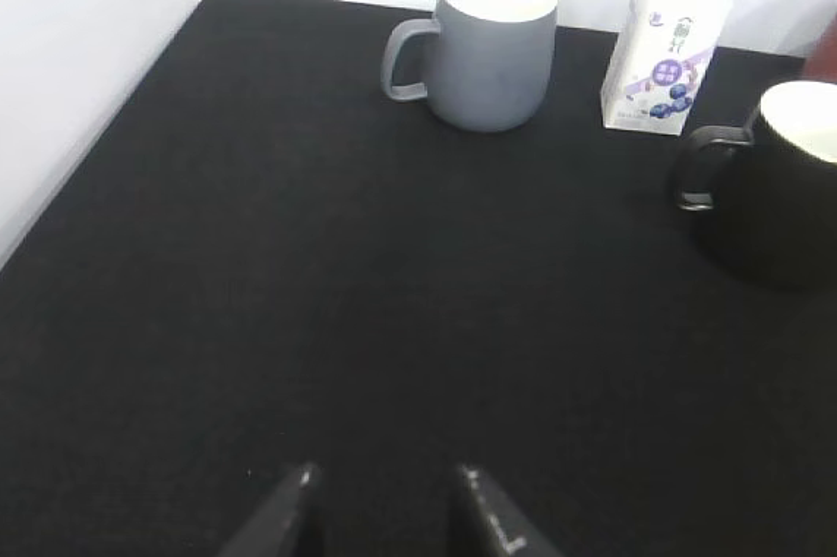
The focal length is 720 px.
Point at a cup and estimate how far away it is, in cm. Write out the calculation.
Location: (488, 59)
Opposite edges: (382, 65), (550, 65)
Apparent size = 550 - 382 = 168 px
Actual size ≈ 11.3 cm
Distance from the camera = focal length * actual size / apparent size = 720 * 11.3 / 168 = 48.4 cm
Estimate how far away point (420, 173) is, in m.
0.469
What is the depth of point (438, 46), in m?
0.480
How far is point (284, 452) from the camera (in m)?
0.323
